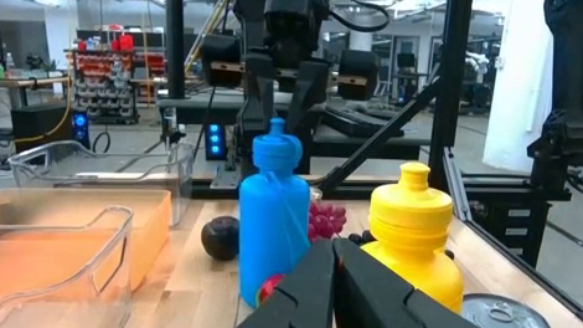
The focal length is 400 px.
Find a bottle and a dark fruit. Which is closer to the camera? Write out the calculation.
Bottle: pixel (274, 191), depth: about 38.3 cm
Dark fruit: pixel (220, 230), depth: about 52.3 cm
Compare the depths: 38.3 < 52.3
Closer: bottle
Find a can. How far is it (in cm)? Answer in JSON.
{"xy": [500, 314], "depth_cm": 37.8}
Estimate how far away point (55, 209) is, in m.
0.590
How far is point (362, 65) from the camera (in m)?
0.418
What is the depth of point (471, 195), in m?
0.810
